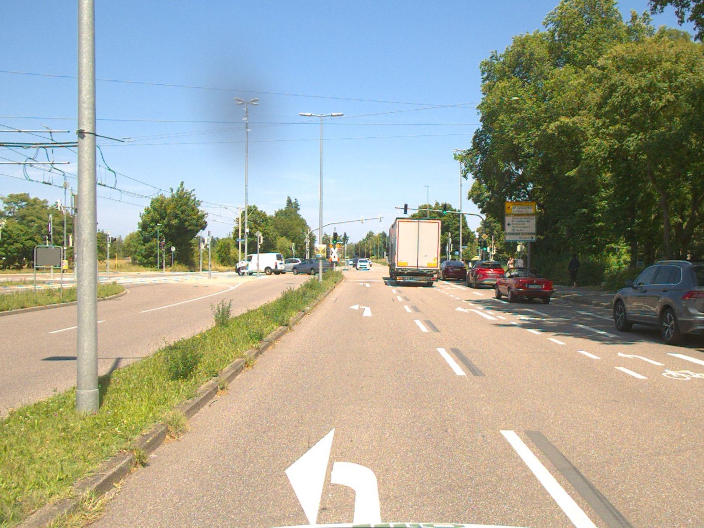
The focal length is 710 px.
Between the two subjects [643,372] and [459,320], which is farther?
[459,320]

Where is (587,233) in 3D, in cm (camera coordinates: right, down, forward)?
(1418, -176, 4240)

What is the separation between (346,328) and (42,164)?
967 inches

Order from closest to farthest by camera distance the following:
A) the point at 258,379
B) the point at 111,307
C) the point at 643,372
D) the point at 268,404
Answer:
the point at 268,404 < the point at 258,379 < the point at 643,372 < the point at 111,307

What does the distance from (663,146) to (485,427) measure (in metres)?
24.0

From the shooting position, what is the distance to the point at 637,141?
28460 mm

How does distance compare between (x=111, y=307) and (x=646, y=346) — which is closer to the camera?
(x=646, y=346)

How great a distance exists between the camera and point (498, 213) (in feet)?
192

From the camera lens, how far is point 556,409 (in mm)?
7476

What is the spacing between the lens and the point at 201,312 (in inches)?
822

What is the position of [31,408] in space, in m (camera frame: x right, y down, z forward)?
(-2.85, 1.23, 6.40)

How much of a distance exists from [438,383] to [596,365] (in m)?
3.15

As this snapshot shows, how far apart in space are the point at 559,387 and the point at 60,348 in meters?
8.56

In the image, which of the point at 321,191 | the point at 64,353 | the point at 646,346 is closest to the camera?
the point at 64,353

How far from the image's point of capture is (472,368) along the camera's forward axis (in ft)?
33.8

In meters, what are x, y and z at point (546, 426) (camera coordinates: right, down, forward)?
(1.85, 1.47, 6.71)

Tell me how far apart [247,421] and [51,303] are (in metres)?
19.1

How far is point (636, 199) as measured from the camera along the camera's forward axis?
34.1 m

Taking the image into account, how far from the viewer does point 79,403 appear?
21.1ft

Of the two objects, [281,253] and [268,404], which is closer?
[268,404]

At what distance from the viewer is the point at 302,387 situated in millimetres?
8530

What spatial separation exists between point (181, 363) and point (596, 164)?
83.6 ft

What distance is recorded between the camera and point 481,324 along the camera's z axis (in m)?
17.7
